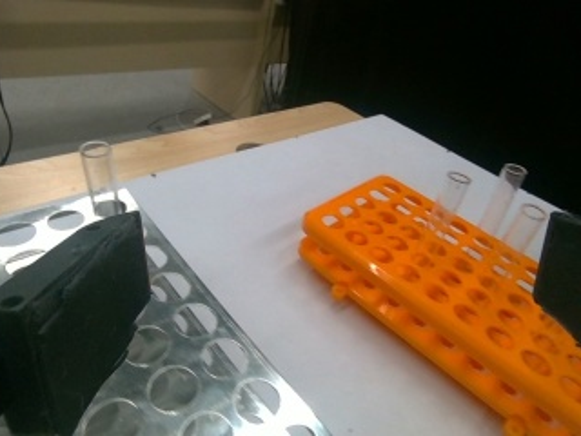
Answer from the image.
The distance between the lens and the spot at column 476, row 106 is 110.0 cm.
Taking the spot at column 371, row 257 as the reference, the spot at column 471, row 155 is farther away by 87.1 cm.
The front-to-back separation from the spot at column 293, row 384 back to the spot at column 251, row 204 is 13.7 cm.
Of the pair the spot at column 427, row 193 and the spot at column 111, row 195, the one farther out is the spot at column 427, row 193.
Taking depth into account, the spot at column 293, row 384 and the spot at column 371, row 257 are 9.9 cm apart.
